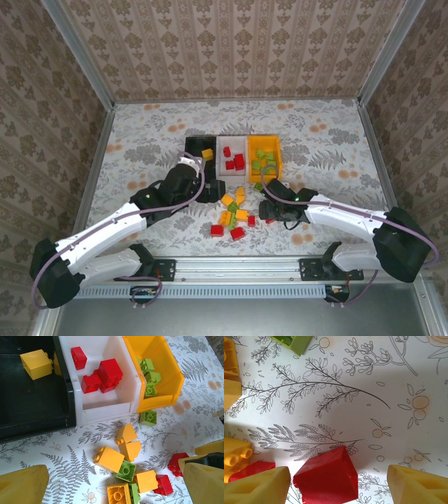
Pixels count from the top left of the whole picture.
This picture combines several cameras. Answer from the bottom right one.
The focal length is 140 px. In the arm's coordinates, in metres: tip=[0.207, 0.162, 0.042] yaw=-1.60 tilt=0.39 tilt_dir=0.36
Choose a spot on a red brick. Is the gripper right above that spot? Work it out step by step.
Red brick: at (325, 477)
Spot straight below the gripper: (338, 472)
Gap right in the image ~ -0.009 m
Gap up in the image ~ -0.004 m
Image right, in the arm's axes = (cos(yaw), sin(yaw)) = (cos(-1.60), sin(-1.60)) = (-0.029, -1.000)
Image up, in the arm's axes = (-sin(yaw), cos(yaw)) = (1.000, -0.029)
Move = gap right * image right + gap up * image up = -0.009 * (-0.029, -1.000) + (-0.004) * (1.000, -0.029) = (-0.004, 0.009) m
New position = tip + move = (0.207, 0.162) + (-0.004, 0.009) = (0.203, 0.171) m
Length of the move = sqrt((-0.004)**2 + 0.009**2) = 0.010 m
Lined up (within 0.02 m)? 0.010 < 0.02, so yes
